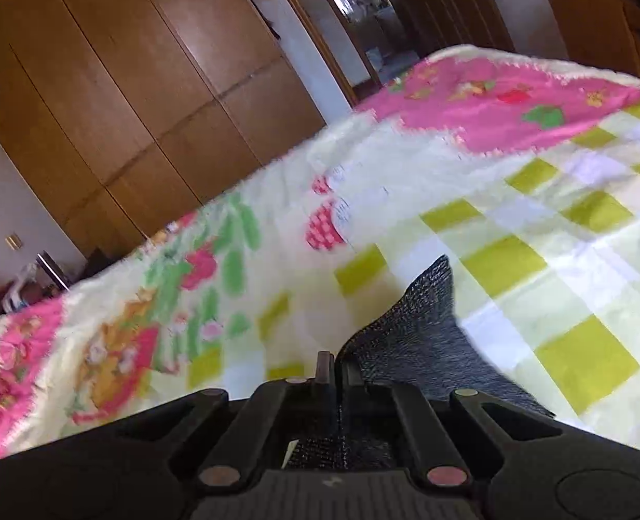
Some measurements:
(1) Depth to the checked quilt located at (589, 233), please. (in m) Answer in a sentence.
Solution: It's roughly 0.27 metres from the lens.
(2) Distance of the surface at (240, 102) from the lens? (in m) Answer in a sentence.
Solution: Its depth is about 1.93 metres.
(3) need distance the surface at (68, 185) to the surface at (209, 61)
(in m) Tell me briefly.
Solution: Looks like 1.09 metres.
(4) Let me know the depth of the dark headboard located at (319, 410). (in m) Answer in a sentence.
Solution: I can't see the dark headboard here.
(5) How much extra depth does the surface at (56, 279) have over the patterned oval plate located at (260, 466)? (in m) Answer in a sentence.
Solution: I can't answer that: there isn't a patterned oval plate in the photo.
